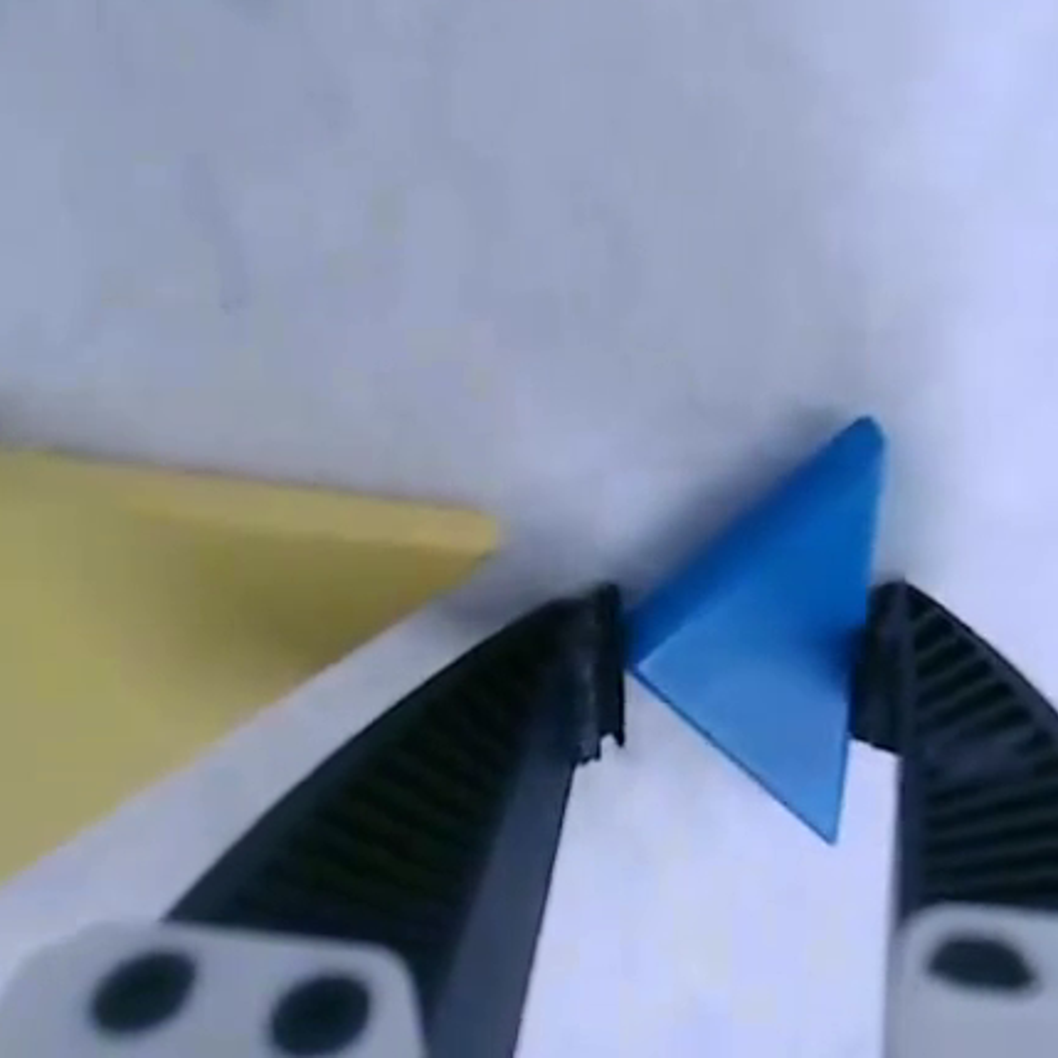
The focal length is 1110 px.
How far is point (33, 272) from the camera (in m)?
0.097
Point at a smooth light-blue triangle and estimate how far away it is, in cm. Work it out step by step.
Position in the image: (785, 575)
Endpoints: (638, 604), (858, 632)
Apparent size = sqrt((858 - 638)^2 + (632 - 604)^2) = 222 px
Physical size: about 2.3 cm
Distance = focal length * physical size / apparent size = 1110 * 2.3 / 222 = 11.5 cm
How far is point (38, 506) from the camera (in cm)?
10.3
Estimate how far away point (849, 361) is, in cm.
10.6
